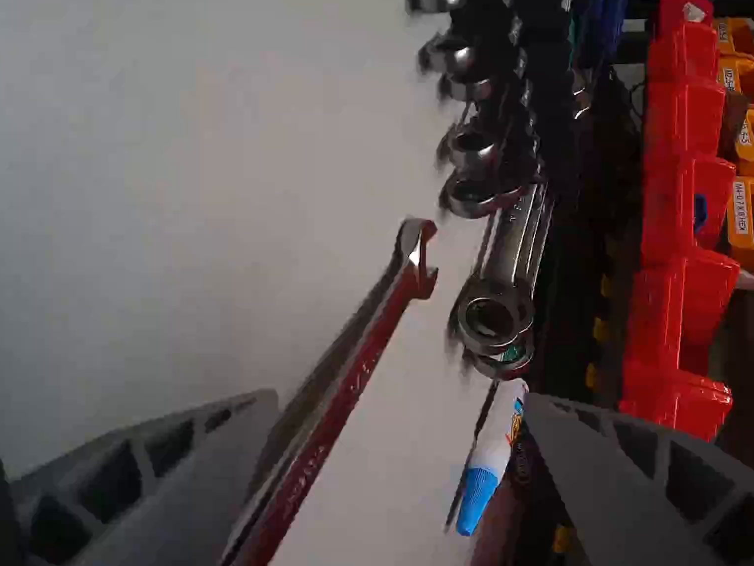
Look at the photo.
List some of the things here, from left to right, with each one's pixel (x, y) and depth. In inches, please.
1. silver wrench: [471, 147]; 7.7 in
2. blue and white marker: [490, 458]; 11.2 in
3. red plastic bin: [681, 117]; 16.4 in
4. red plastic bin: [686, 196]; 14.6 in

